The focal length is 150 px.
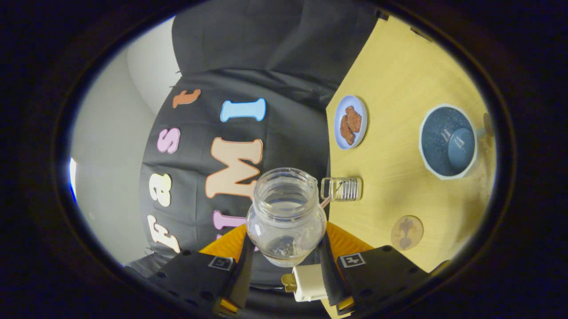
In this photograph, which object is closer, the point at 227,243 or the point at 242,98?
the point at 227,243

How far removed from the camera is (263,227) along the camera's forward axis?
0.093 m

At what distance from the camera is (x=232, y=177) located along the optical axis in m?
0.714

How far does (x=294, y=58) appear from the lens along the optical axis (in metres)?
0.775

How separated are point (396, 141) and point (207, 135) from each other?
2.990 ft

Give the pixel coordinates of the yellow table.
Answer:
(399,79)

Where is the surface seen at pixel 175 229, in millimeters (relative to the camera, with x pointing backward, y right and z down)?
(-615, -697, 461)

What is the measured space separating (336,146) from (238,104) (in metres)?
0.694

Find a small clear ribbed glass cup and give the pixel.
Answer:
[341,189]

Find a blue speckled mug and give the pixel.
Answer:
(448, 141)

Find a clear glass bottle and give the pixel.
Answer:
(286, 208)

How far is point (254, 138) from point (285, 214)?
75.0 centimetres

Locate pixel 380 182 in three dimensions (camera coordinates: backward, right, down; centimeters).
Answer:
(-30.8, 22.9, 4.9)

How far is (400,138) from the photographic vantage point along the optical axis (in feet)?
0.835

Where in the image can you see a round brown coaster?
(407,232)

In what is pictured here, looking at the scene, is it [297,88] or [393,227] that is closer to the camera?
[393,227]

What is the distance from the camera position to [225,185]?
0.701 m

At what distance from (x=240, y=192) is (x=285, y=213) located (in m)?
0.673

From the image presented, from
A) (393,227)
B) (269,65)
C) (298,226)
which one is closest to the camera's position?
(298,226)

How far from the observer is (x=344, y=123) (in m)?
0.518

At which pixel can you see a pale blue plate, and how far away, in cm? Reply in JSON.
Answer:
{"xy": [350, 122], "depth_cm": 46.6}

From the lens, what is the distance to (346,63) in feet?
2.348

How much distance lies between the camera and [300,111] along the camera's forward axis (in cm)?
83.5
